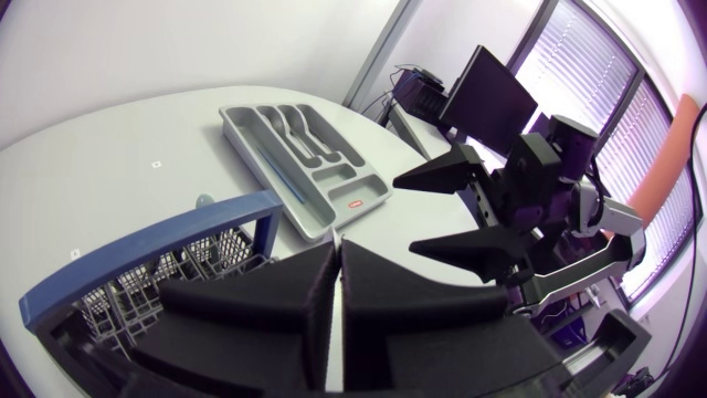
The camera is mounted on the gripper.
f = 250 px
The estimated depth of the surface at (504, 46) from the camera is one hundred fifty-seven centimetres.
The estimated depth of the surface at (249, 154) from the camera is forty-four centimetres.
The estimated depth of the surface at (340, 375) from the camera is twenty-six centimetres.
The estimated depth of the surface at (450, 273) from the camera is fifty-one centimetres.
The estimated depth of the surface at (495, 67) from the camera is one hundred centimetres.
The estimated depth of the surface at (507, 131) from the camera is one hundred twenty-nine centimetres.
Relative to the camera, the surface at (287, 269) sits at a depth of seven centimetres.
